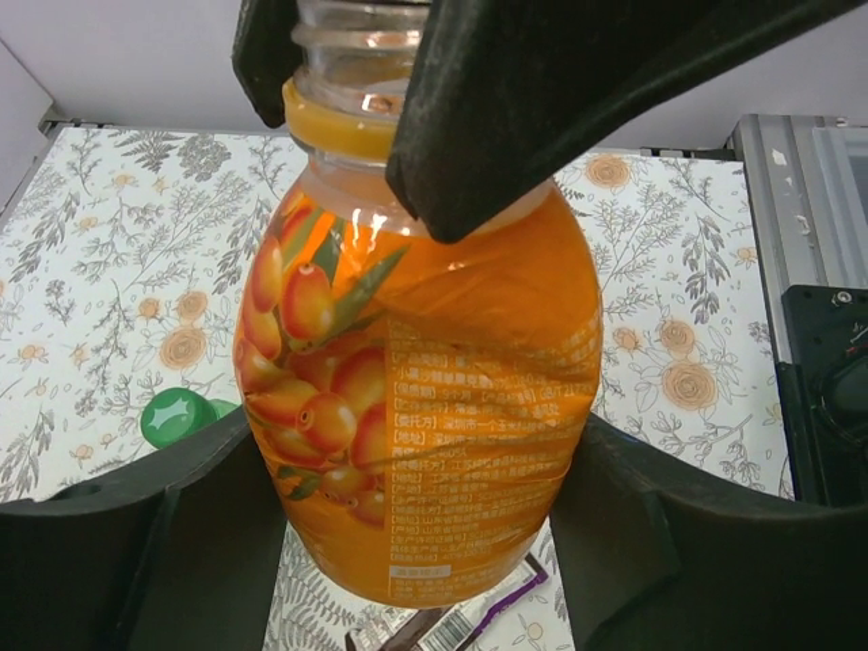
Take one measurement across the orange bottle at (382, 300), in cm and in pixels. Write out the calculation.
Physical size ≈ 5.7 cm
Endpoints: (248, 275), (600, 342)
Size in pixels = √((600 − 248)² + (342 − 275)²) = 358 px
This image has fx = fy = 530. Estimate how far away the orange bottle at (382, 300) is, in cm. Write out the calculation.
Distance = focal length × physical size ÷ size in pixels = 530 × 5.7 ÷ 358 = 8.4 cm
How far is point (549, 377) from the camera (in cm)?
8.5
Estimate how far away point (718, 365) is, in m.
0.402
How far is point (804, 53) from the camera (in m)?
0.454
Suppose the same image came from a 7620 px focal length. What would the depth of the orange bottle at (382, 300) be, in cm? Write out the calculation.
Distance = focal length × physical size ÷ size in pixels = 7620 × 5.7 ÷ 358 = 121.3 cm
